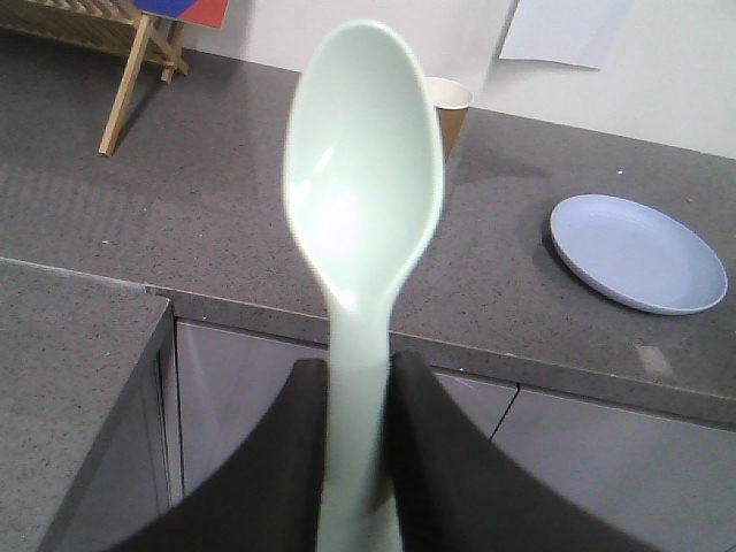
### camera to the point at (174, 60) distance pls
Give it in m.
0.898m or so.

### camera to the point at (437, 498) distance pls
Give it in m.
0.071m or so.

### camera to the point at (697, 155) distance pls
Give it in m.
1.054m or so.

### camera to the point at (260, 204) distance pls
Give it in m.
0.727m or so.

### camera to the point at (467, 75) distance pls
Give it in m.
1.019m or so.

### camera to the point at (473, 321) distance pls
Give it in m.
0.631m or so.

